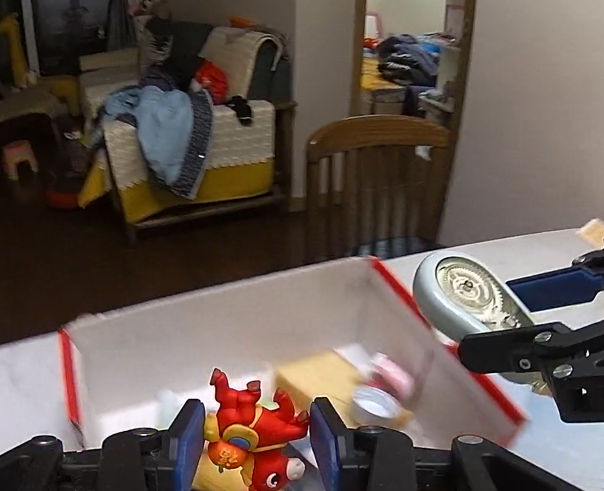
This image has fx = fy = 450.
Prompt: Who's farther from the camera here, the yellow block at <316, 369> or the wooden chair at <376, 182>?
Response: the wooden chair

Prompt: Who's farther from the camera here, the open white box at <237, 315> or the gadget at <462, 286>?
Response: the open white box

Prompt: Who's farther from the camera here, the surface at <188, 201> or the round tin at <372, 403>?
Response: the surface at <188, 201>

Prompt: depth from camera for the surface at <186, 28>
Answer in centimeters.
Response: approx. 270.1 cm

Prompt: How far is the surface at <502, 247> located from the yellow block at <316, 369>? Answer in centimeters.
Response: approx. 42.3 cm

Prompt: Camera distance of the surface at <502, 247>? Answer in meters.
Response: approx. 0.658 m

